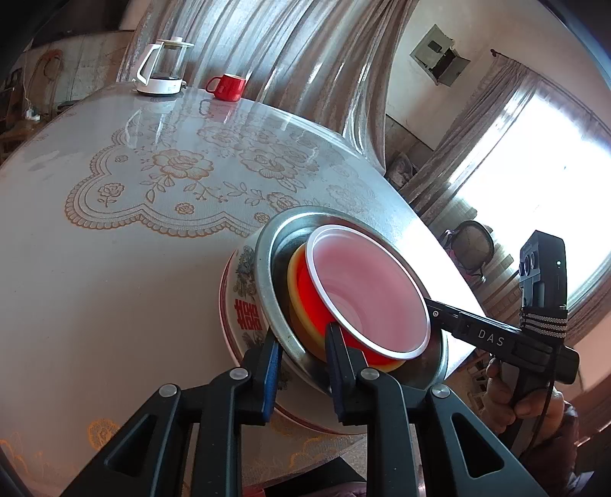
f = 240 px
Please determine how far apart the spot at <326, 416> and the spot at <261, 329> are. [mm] Close to 69 millimeters.
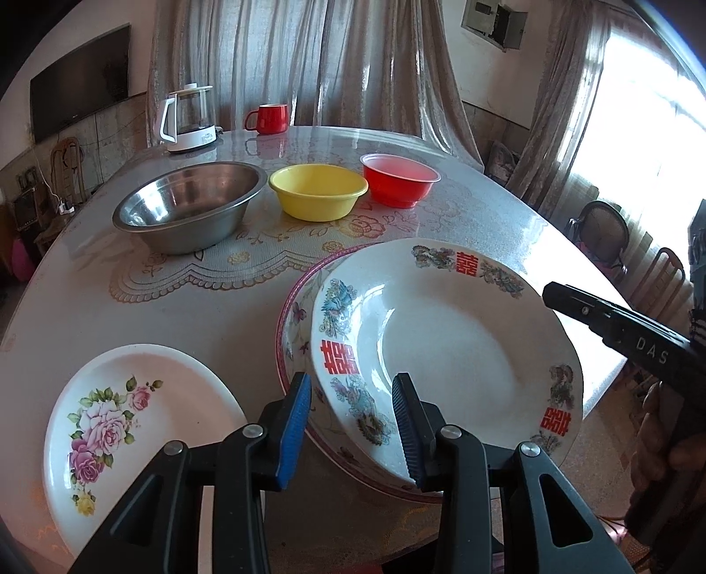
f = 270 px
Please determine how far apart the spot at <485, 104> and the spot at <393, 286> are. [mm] Close to 2849 millimeters.
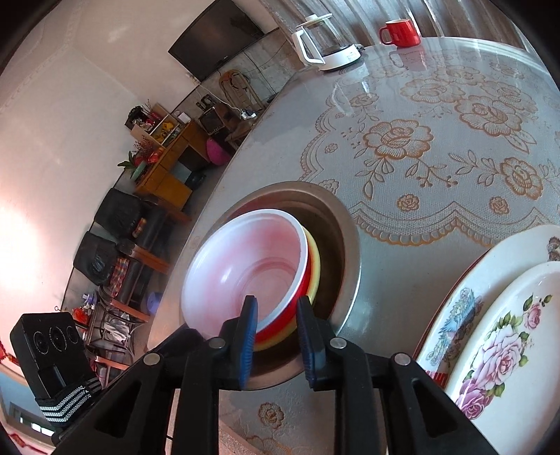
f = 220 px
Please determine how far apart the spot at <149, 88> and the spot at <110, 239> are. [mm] Close to 2128 millimeters.
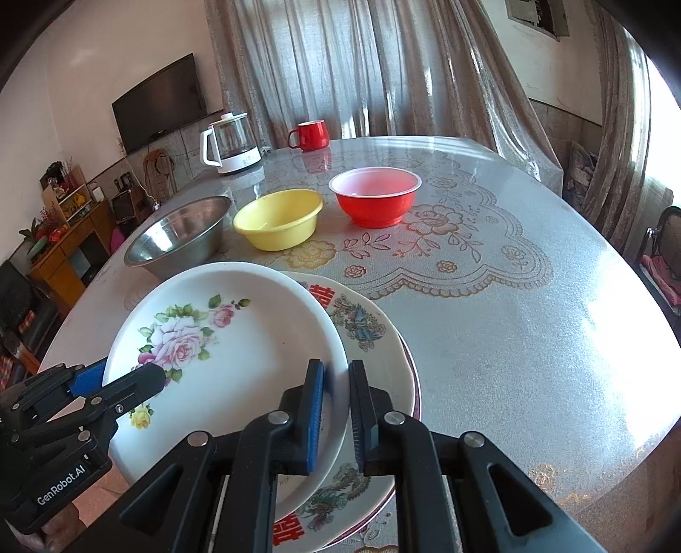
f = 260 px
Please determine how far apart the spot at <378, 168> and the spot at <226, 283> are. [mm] Close to 287 millimeters.
